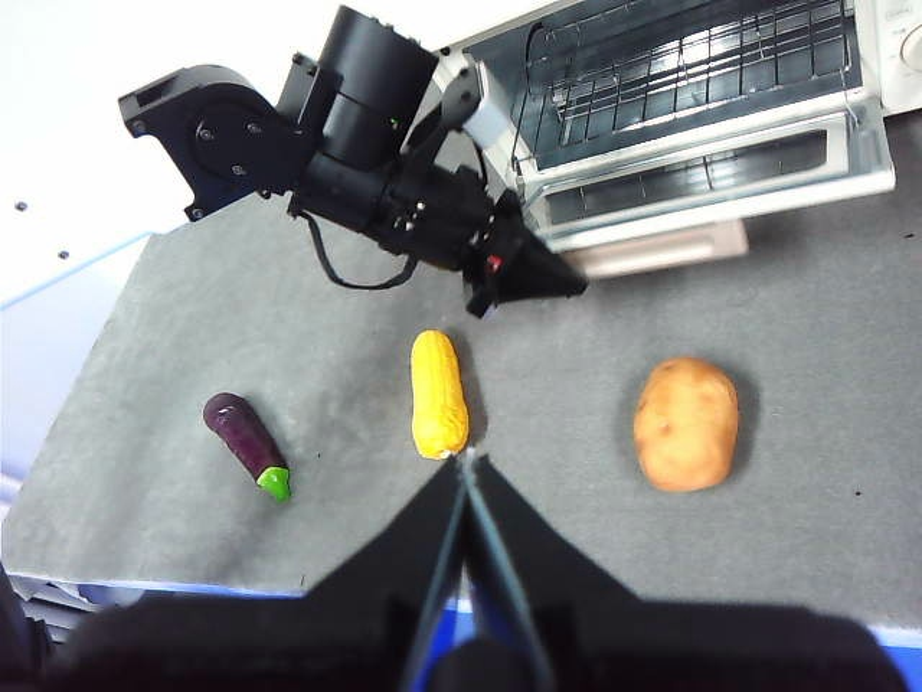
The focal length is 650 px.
Suppose two copies of the potato at (686, 418) slid sideways at the same speed in opposite directions. Which way, right or left, is the one that exits the photo first going?
=> right
To have a horizontal scan of the image reach the corn at (440, 411) before the potato at (686, 418), should it begin at the right or left edge?
=> left
